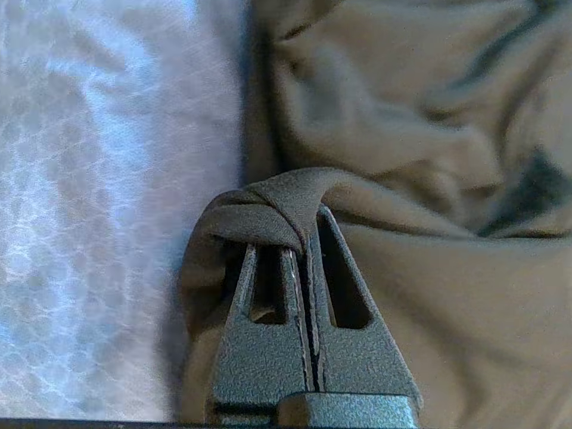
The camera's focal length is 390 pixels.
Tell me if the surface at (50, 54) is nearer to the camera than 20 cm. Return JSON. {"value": true}
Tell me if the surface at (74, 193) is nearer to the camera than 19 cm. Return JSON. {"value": true}
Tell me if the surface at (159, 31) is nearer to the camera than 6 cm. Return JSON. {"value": false}
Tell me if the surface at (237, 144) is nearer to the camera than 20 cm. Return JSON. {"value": true}
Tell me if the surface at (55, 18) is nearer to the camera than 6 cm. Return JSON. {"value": false}
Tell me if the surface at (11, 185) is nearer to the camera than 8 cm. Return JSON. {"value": false}
